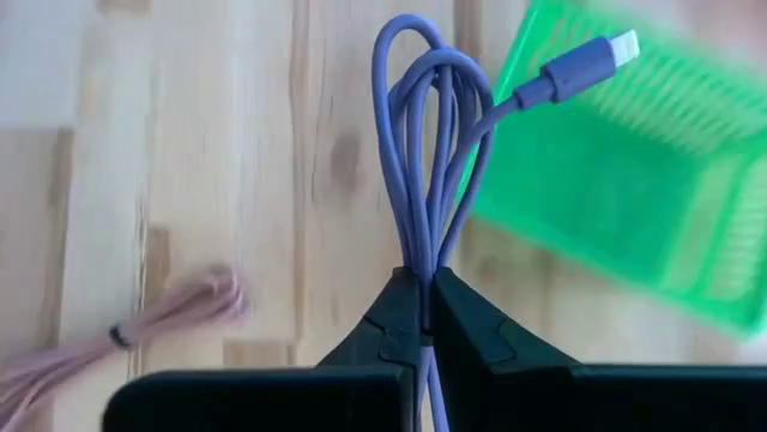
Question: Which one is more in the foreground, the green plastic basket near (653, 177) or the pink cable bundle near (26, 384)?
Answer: The nearer one is the pink cable bundle.

